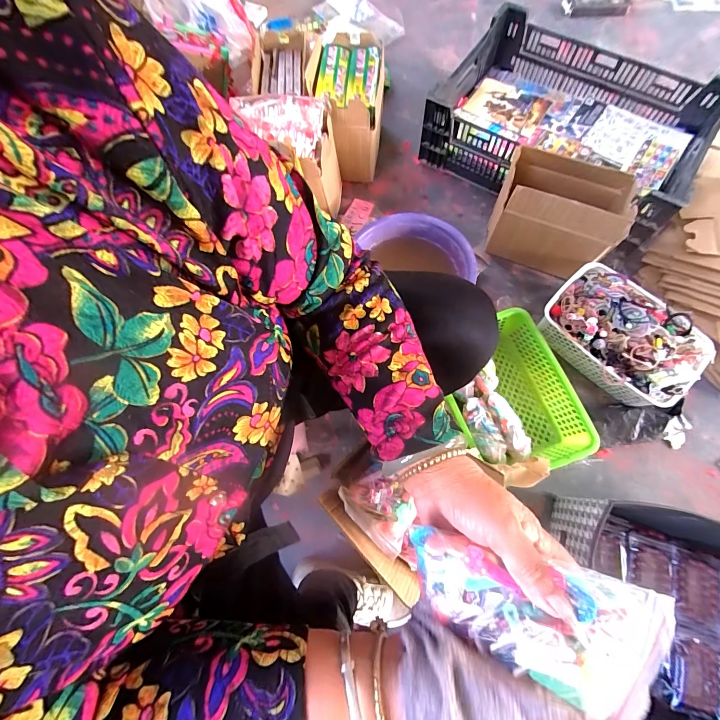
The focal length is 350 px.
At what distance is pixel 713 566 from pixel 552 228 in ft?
2.25

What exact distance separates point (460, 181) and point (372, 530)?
0.93m

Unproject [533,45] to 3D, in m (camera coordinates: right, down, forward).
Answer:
(0.456, -0.828, 0.933)

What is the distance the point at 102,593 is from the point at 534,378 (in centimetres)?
79.9

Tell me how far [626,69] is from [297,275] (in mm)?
1135

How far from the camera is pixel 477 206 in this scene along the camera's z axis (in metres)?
0.95

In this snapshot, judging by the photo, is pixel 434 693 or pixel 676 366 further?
pixel 676 366

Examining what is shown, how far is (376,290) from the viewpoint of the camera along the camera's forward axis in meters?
0.32

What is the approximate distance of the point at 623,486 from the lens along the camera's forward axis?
730 millimetres

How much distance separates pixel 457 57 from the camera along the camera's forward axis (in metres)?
1.08

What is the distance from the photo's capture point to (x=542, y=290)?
35.53 inches

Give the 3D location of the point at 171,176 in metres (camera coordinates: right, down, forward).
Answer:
(-0.084, -0.081, 0.157)

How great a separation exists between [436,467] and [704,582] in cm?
70.4

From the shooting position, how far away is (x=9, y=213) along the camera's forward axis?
13.0 cm

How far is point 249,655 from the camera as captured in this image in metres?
0.24

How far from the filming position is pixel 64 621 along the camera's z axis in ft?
0.61

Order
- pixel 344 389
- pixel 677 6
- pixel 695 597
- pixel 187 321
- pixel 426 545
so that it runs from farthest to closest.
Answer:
pixel 677 6, pixel 695 597, pixel 344 389, pixel 426 545, pixel 187 321

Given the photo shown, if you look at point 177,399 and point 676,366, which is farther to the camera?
point 676,366

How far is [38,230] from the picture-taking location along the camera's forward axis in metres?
0.14

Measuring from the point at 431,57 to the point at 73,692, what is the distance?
5.332 ft

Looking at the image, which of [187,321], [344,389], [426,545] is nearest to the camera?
[187,321]

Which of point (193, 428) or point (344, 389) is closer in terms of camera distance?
point (193, 428)

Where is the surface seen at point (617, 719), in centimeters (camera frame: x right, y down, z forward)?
(17.0, 23.7, 23.4)
